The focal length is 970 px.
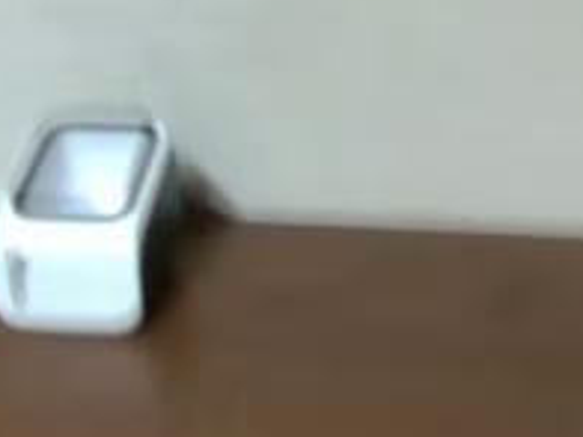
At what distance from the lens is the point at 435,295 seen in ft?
1.94

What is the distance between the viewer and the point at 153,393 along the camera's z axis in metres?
0.52

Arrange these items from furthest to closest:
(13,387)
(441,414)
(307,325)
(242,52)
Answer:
1. (242,52)
2. (307,325)
3. (13,387)
4. (441,414)

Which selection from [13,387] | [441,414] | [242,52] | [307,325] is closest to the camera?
[441,414]

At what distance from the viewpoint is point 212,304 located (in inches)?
23.46

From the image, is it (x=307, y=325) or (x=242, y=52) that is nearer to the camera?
(x=307, y=325)

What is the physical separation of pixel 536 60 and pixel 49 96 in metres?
0.33

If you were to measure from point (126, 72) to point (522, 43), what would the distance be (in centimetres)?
26.0

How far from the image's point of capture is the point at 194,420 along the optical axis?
1.638ft

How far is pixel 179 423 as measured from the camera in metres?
0.50

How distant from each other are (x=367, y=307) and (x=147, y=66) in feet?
0.73

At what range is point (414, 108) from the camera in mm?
631

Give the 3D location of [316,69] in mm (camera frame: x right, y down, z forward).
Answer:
(19, -96, 635)

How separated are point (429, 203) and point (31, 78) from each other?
28.1cm

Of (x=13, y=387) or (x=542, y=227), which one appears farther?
(x=542, y=227)

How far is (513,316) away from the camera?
564 millimetres

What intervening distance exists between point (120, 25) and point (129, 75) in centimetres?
3.4

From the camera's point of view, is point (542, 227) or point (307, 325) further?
point (542, 227)

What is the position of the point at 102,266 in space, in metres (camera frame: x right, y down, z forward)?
(-0.101, 0.027, 0.548)

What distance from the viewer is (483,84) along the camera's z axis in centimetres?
61.3

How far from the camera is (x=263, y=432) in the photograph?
0.48m

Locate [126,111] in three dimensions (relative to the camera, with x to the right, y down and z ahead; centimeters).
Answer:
(-10.8, -7.1, 67.9)

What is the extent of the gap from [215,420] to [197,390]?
2.7cm
